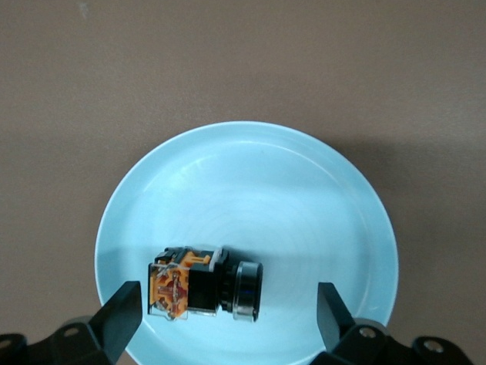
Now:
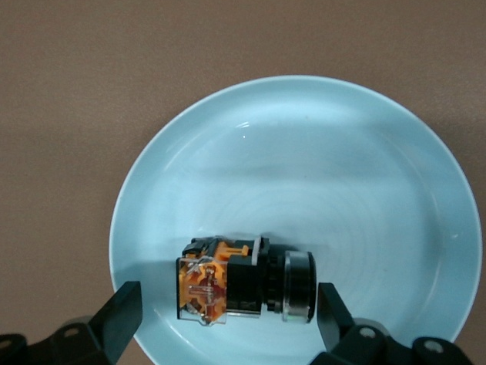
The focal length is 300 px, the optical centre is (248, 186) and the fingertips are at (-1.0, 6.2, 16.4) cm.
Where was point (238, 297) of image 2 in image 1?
[197, 298]
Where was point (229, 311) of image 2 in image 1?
[190, 309]
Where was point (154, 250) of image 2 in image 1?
[133, 256]
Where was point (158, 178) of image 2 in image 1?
[139, 196]
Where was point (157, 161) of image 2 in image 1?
[139, 182]
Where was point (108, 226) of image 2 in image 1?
[95, 234]
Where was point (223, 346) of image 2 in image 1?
[186, 340]
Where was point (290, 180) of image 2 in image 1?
[249, 202]
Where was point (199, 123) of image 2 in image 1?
[174, 154]
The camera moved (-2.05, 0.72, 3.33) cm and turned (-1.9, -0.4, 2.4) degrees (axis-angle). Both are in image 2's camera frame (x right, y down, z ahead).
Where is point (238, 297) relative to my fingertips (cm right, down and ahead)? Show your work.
Match in image 1: (197, 298)
Lens distortion: small
Without the rotation = (197, 298) rotated by (1.9, 0.4, -2.4) degrees = (204, 289)
Shift in x = 204 - 238 = -34 px
Pixels from centre = 204 - 248 = -44 px
Depth = (focal length · move right - pixels from centre · move ahead) / shift = (300 · (-2.05) - (-44) · 3.33) / (-34) = (-615 - (-146.52)) / (-34) = -468.48 / (-34) = 13.8 cm
Right of the camera = (x - centre x) · depth / focal length = (238 - 248) · 13.8 / 300 = -0.5 cm
Down from the camera = (y - centre y) · depth / focal length = (297 - 186) · 13.8 / 300 = 5.1 cm
From the fingertips = (right, down, depth) - fingertips = (-0.5, 5.1, 13.8) - (-1.0, 6.2, 16.4) = (0.5, -1.1, -2.6) cm
Between the fingers? maybe
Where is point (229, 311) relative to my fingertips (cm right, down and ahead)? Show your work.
Match in image 1: (190, 309)
Lens distortion: small
Without the rotation = (190, 309) rotated by (1.9, 0.4, -2.4) degrees = (198, 300)
Shift in x = 198 - 229 = -31 px
Pixels from centre = 198 - 248 = -50 px
Depth = (focal length · move right - pixels from centre · move ahead) / shift = (300 · (-2.05) - (-50) · 3.33) / (-31) = (-615 - (-166.5)) / (-31) = -448.5 / (-31) = 14.5 cm
Right of the camera = (x - centre x) · depth / focal length = (229 - 248) · 14.5 / 300 = -0.9 cm
Down from the camera = (y - centre y) · depth / focal length = (311 - 186) · 14.5 / 300 = 6.0 cm
From the fingertips = (right, down, depth) - fingertips = (-0.9, 6.0, 14.5) - (-1.0, 6.2, 16.4) = (0.1, -0.2, -1.9) cm
Between the fingers? yes
